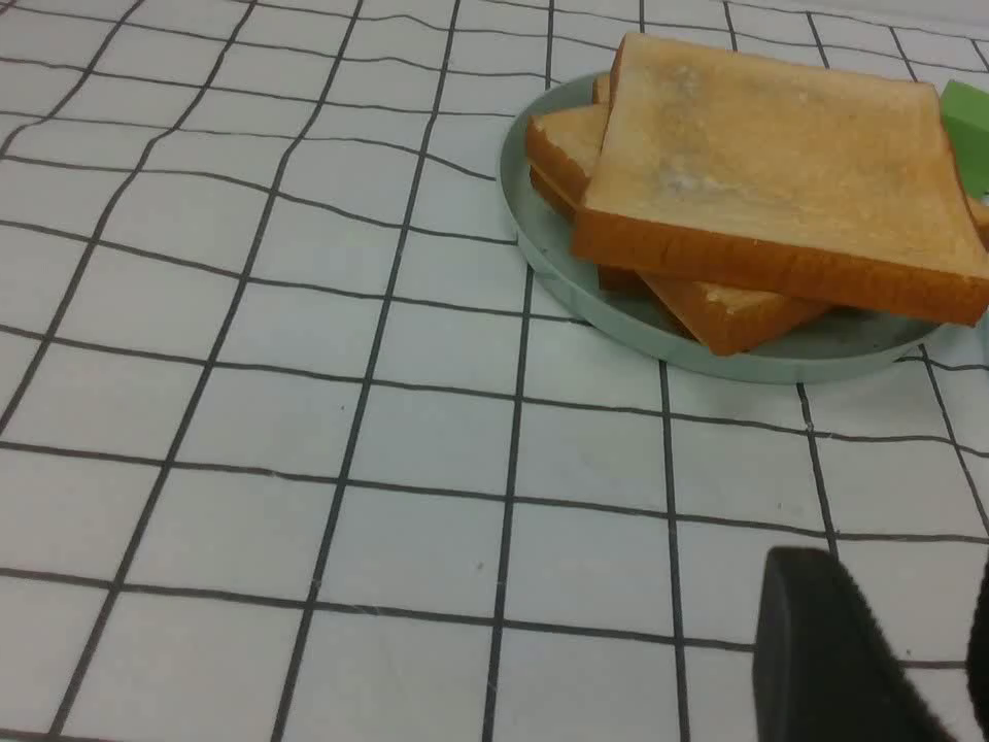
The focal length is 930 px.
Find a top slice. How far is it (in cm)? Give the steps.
Pixel: (775, 187)
Endpoints: (603, 146), (967, 210)
Apparent span = √((967 − 603)² + (210 − 146)²) = 370 px
Physical span ≈ 11.6 cm
Distance from the camera = focal length × physical span / apparent span = 930 × 11.6 / 370 = 29.2 cm
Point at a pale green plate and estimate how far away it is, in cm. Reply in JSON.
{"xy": [848, 343], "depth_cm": 32.7}
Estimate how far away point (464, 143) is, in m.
0.38
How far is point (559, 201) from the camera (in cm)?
33.9
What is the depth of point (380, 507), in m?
0.26
